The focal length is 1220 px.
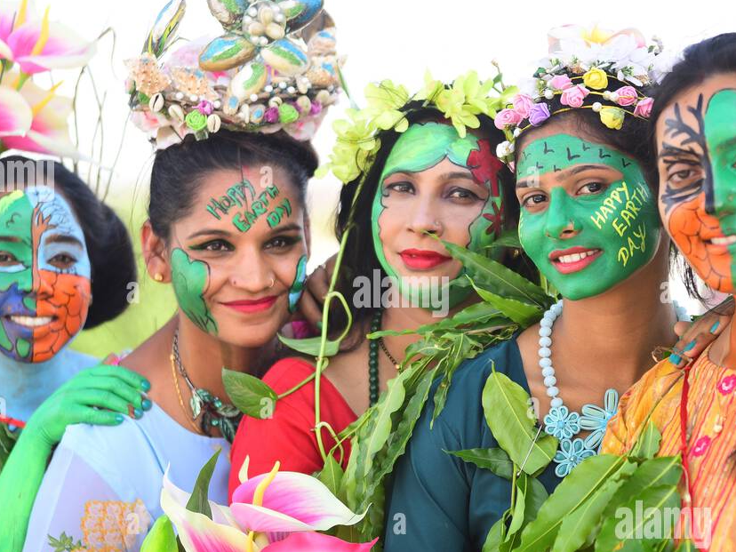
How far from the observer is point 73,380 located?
130 inches

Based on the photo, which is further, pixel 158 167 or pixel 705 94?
pixel 158 167

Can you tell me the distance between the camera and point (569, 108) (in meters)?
2.84

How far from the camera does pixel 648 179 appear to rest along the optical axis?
2785 millimetres

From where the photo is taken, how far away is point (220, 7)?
3.25 m

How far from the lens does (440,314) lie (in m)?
3.15

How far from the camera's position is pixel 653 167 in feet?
8.97

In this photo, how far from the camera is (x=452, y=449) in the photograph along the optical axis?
9.45ft

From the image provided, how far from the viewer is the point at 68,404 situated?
325cm

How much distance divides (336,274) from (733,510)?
4.16 ft

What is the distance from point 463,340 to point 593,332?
0.32 metres

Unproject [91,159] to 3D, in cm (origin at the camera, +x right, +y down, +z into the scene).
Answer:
(-80, -33, 357)

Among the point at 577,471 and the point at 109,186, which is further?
the point at 109,186

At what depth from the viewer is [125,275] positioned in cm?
360

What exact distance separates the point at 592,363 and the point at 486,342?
282mm

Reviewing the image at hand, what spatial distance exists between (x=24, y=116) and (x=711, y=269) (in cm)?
198

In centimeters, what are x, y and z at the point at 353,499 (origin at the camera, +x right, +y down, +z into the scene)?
(-3, 53, 287)

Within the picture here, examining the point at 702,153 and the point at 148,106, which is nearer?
the point at 702,153

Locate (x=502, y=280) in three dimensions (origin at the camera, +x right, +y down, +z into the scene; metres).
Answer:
(0.34, 0.01, 3.05)

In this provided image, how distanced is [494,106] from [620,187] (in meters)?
0.45

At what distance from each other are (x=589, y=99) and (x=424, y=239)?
531 mm
